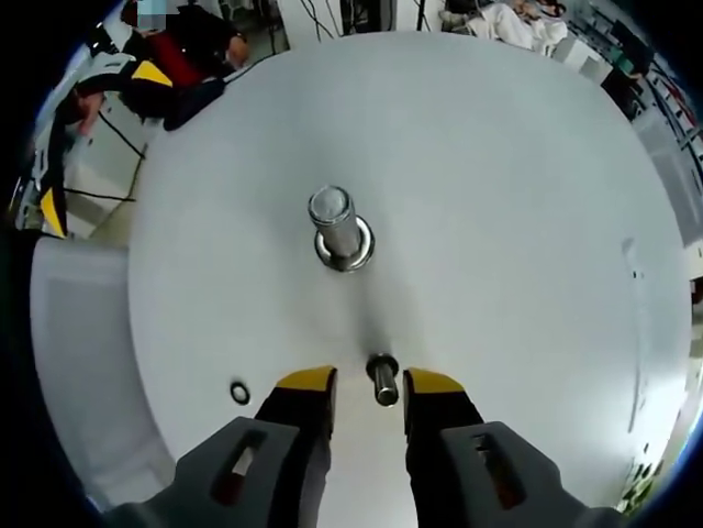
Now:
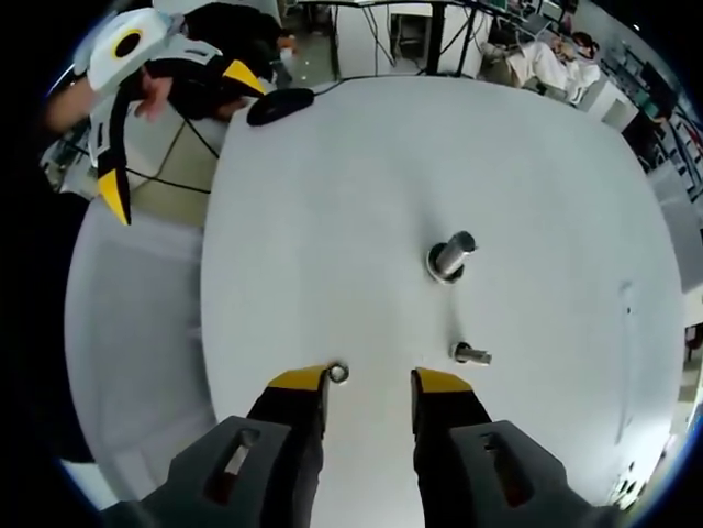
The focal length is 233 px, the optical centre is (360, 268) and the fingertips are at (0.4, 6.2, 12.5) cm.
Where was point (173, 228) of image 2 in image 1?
[101, 254]
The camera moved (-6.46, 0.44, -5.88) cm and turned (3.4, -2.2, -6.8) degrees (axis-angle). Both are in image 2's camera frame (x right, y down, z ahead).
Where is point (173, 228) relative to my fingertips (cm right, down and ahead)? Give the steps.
Same point in image 1: (101, 254)
Lens distortion: too large to triangulate
Depth ≈ 21.0 cm
Right of the camera ≈ -22.5 cm
Down from the camera ≈ -4.9 cm
Offset = (right, down, depth) - fingertips = (-22.5, -4.9, 21.0) - (0.4, 6.2, 12.5) = (-22.9, -11.1, 8.5) cm
Would the fingertips close on that exact spot? no
